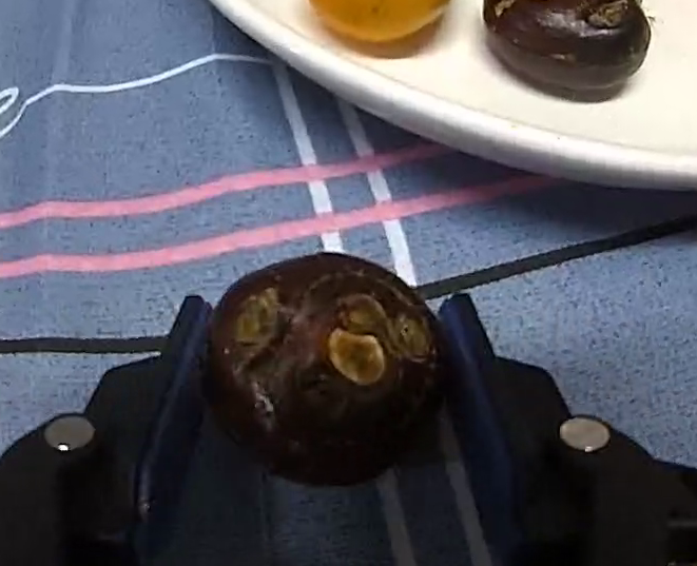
From the lens, the white oval plate near [535, 152] is about eleven centimetres away.
The picture puts pixel [74, 1] at a depth of seventeen centimetres.
Pixel [252, 516] lies at roughly eleven centimetres from the camera.
